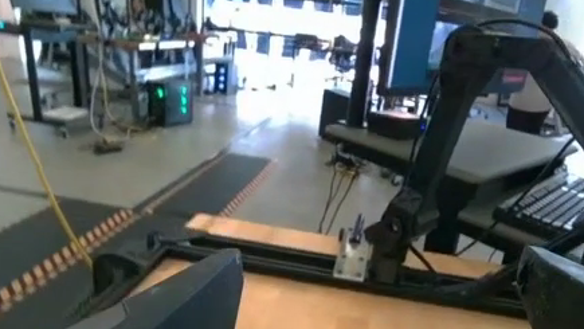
farther from lens, the spot at pixel (279, 126) or the spot at pixel (108, 145) = spot at pixel (279, 126)
the spot at pixel (290, 6) distance from lens (meters) = 5.52
the spot at pixel (220, 163) minus the spot at pixel (308, 312) depth (meters) = 3.32
the spot at pixel (187, 108) distance to camera (meters) = 5.19
the spot at pixel (61, 124) distance from viewpoint (meters) = 4.47
distance from the spot at pixel (290, 6) to the spot at pixel (187, 108) (meters) = 1.79
